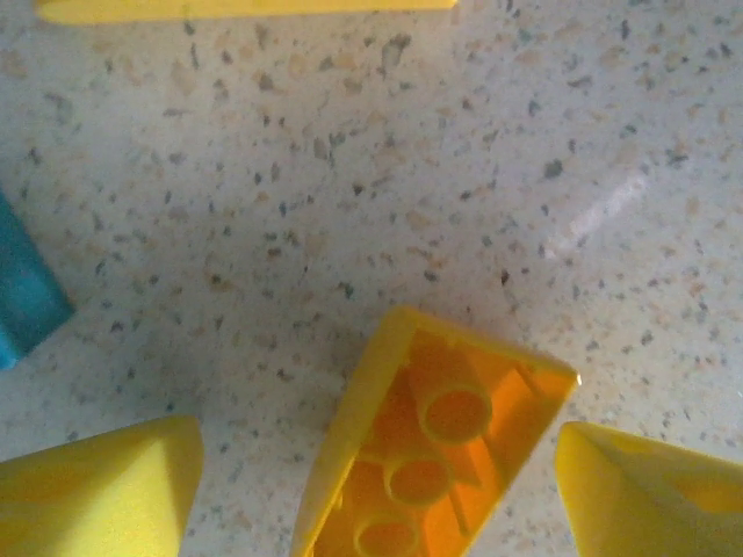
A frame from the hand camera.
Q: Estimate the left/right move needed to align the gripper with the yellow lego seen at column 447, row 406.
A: Right by 1.2 cm
